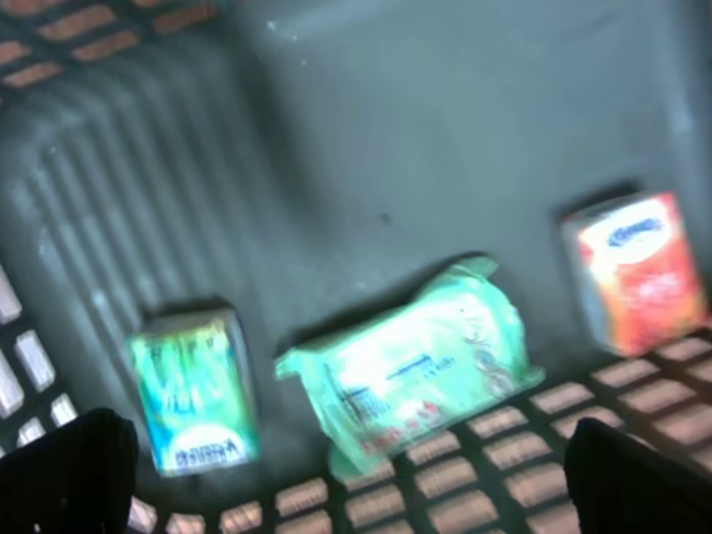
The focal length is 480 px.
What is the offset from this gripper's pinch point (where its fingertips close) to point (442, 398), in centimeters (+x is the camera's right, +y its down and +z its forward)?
(4.6, 3.2, 14.8)

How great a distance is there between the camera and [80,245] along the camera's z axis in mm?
240

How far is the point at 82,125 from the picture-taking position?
0.753 feet

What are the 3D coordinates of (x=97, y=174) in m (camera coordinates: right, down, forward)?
(-0.128, -0.046, 0.235)

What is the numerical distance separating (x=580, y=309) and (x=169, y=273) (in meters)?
0.222

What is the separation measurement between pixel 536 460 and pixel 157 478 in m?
0.195

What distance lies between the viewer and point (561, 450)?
0.720 ft

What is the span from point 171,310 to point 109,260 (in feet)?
0.131

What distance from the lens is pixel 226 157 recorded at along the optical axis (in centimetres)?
24.0

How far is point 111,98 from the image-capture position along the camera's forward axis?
0.228 m

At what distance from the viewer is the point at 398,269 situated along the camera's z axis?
259 millimetres

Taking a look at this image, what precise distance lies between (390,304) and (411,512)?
10.1 centimetres

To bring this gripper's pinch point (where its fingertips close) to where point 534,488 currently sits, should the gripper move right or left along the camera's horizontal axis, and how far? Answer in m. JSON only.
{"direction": "right", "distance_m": 0.079}

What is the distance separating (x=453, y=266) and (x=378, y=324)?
0.054m

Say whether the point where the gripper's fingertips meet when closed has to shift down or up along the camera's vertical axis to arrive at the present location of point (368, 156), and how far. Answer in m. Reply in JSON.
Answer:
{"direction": "up", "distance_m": 0.091}

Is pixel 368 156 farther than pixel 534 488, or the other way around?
pixel 368 156

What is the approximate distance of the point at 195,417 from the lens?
0.231 metres

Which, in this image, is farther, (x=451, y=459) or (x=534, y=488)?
(x=451, y=459)

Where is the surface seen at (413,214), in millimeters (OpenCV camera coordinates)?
(30, -28, 255)

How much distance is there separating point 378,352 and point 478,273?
6.6cm

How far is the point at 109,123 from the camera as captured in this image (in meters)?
0.231

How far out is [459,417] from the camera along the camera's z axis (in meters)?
0.246

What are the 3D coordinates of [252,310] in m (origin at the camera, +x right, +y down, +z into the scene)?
(-0.055, 0.023, 0.255)

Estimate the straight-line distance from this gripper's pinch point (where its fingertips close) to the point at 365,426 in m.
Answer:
0.154
